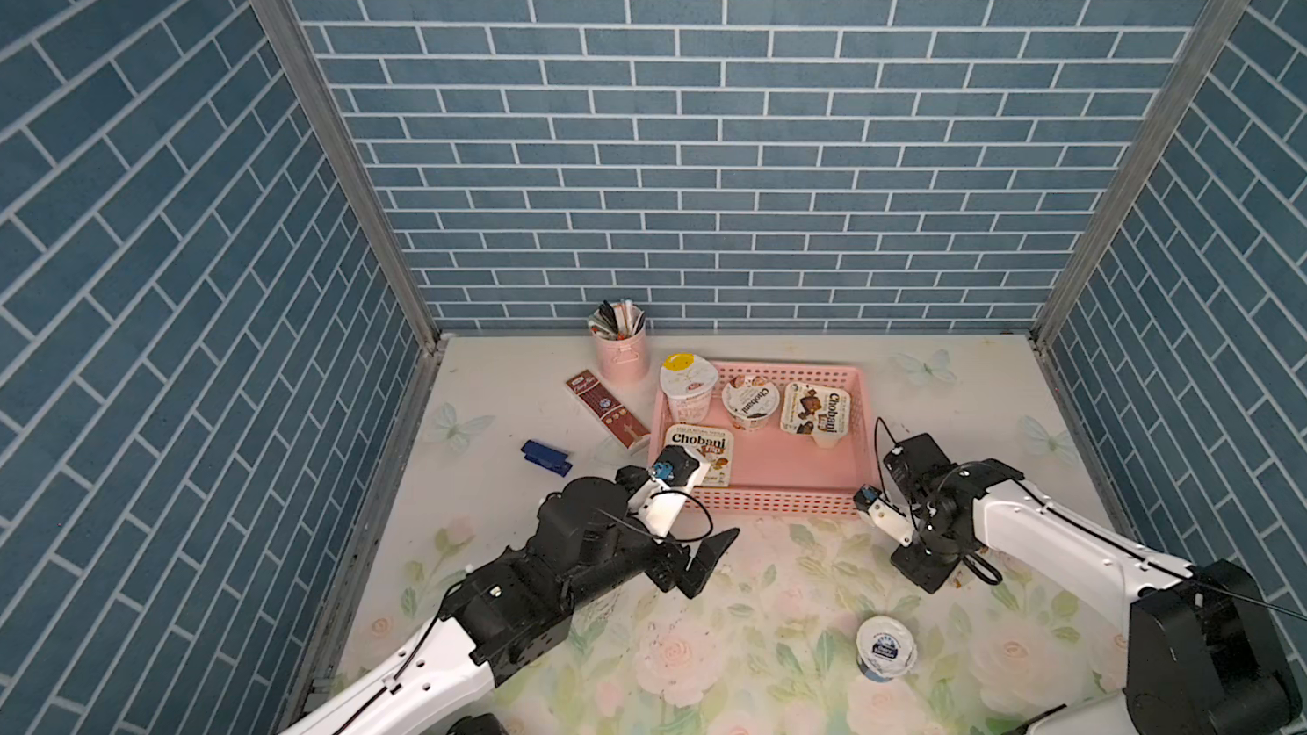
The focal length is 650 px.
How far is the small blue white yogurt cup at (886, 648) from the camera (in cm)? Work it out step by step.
Endpoints: (886, 614), (886, 682)
Real size: about 8.0 cm
Apparent size = 682 - 614 = 68 px
Distance from the camera = focal length * real size / apparent size = 650 * 8.0 / 68 = 76.5 cm
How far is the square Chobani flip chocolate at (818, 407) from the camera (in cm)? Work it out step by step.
Endpoints: (782, 407), (853, 407)
Real size: about 11.7 cm
Apparent size = 853 - 782 = 71 px
Distance from the camera = focal length * real size / apparent size = 650 * 11.7 / 71 = 107.1 cm
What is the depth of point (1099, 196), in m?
1.049
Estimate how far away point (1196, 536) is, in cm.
89.1
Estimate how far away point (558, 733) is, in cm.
79.9
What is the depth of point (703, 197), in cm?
104.0
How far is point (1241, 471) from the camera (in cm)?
80.9
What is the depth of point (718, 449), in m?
1.010
